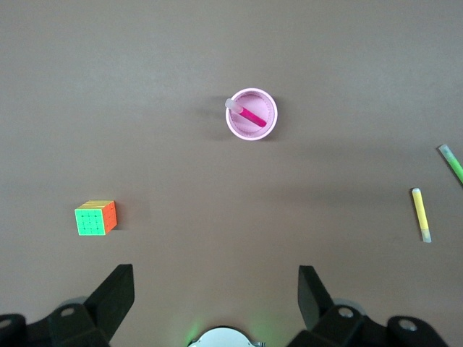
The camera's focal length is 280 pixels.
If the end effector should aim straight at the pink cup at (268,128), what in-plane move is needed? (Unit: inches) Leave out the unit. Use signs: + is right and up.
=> [+2.9, +4.7]
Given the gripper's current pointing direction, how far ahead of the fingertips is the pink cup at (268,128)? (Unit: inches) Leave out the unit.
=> 14.2
